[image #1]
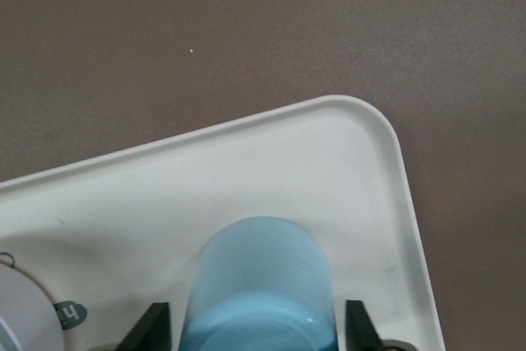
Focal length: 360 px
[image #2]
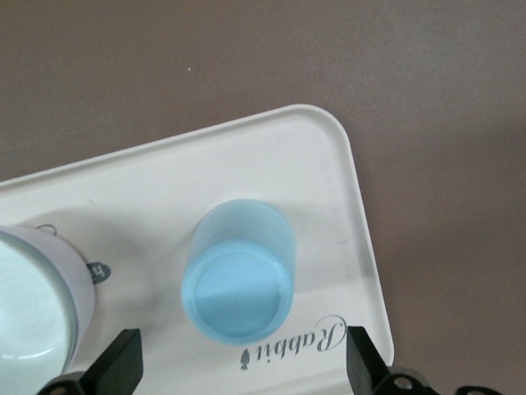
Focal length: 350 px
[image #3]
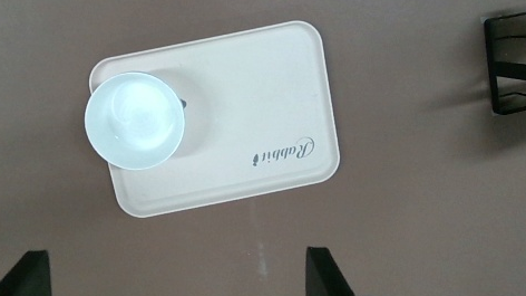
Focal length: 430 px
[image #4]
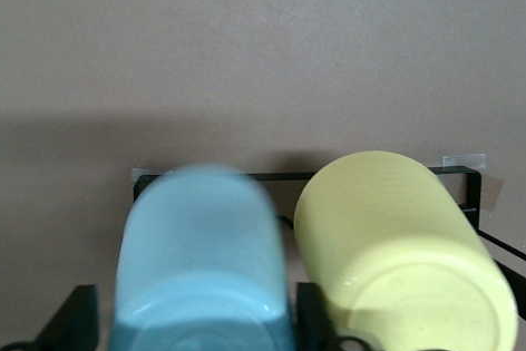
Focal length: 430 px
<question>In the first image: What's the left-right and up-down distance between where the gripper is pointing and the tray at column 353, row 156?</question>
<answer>Right 0.049 meters, then up 0.071 meters</answer>
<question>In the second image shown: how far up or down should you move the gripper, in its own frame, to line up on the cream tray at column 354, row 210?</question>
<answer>Up 0.050 meters</answer>
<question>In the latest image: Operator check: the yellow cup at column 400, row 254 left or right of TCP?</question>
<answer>Right</answer>
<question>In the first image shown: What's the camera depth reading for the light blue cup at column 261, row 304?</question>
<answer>Around 0.118 meters</answer>
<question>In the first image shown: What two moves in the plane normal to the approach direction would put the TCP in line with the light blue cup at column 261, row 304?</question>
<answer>Right 0.004 meters, then up 0.025 meters</answer>
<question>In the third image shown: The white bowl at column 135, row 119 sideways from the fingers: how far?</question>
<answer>Left 0.083 meters</answer>
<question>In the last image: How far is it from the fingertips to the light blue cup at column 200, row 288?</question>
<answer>Around 0.041 meters</answer>
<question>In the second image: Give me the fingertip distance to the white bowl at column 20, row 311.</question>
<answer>Around 0.175 meters</answer>
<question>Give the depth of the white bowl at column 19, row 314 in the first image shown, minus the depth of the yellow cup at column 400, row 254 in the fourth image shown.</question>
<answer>0.026 meters</answer>
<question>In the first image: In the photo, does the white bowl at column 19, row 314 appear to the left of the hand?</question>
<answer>Yes</answer>
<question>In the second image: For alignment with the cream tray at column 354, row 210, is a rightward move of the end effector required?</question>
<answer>Yes</answer>
